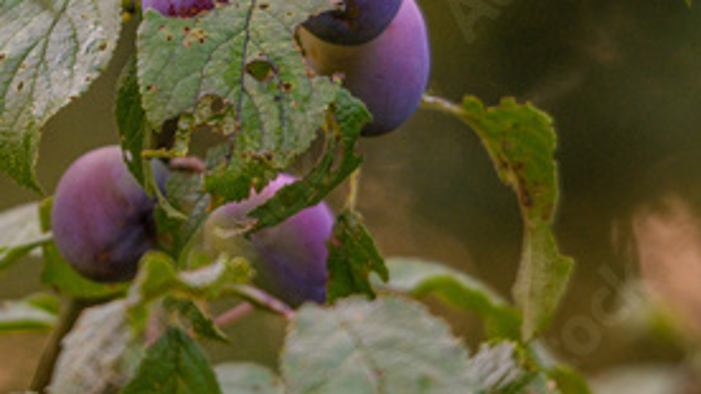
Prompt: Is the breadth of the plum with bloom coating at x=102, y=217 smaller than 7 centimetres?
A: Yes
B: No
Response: A

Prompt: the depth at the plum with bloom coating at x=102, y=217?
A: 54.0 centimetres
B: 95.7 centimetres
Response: A

